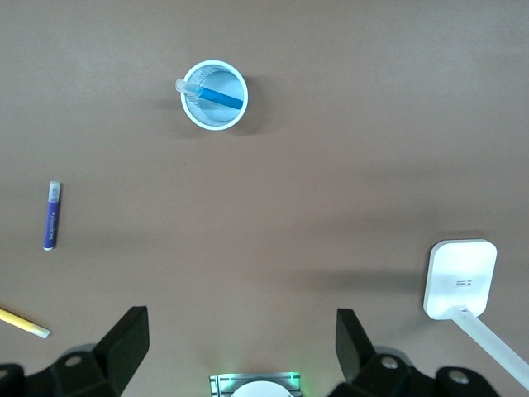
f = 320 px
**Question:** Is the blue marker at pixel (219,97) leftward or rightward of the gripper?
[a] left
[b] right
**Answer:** [a] left

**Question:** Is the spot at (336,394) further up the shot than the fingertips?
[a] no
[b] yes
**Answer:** [a] no

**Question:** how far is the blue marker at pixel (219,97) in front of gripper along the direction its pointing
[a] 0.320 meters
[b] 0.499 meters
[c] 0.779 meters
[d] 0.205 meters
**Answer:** [a] 0.320 meters

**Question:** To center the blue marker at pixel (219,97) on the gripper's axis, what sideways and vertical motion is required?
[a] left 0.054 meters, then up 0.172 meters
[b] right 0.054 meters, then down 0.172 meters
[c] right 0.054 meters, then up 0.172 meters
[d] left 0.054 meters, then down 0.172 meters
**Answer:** [a] left 0.054 meters, then up 0.172 meters

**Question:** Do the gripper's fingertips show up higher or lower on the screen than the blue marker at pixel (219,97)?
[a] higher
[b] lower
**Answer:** [b] lower

